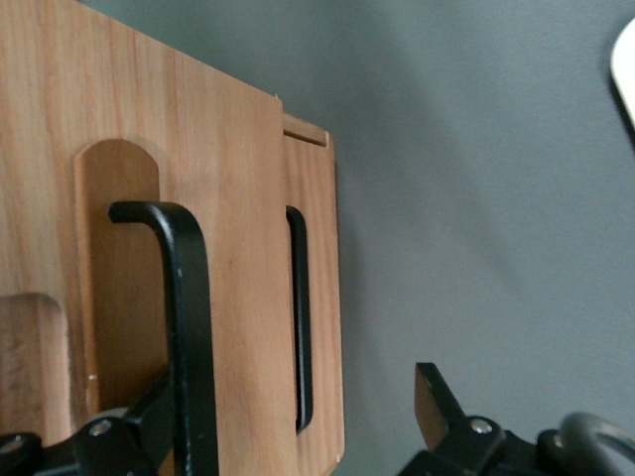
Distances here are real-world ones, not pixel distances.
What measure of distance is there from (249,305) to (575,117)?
0.935ft

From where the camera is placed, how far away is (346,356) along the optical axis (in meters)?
0.406

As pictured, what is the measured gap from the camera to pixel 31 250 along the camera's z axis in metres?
0.126

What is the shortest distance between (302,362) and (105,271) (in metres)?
0.181

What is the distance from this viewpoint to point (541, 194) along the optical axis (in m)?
0.311

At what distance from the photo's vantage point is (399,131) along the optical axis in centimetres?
36.2

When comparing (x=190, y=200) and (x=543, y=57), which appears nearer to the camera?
(x=190, y=200)

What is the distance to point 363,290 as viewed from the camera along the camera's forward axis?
392mm

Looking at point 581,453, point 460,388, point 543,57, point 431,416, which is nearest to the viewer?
point 581,453

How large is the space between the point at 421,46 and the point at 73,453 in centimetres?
37.5

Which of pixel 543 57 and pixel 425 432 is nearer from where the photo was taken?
pixel 425 432

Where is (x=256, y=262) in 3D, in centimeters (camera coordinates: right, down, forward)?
(-3.8, 1.4, 22.0)

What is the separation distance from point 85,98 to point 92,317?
0.270ft

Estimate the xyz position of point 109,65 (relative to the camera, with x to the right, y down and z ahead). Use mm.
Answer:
(-85, -69, 152)

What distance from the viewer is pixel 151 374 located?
5.84 inches

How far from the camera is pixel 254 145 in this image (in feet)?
0.735

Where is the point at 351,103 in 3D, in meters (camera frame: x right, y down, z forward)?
(0.030, -0.136, 0.383)

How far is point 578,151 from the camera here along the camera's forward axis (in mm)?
297

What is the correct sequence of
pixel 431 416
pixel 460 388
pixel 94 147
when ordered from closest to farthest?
pixel 431 416, pixel 94 147, pixel 460 388

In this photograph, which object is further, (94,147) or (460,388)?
(460,388)

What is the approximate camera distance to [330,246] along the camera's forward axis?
38.1cm

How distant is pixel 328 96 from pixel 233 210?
0.778 ft

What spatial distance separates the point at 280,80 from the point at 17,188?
341 mm
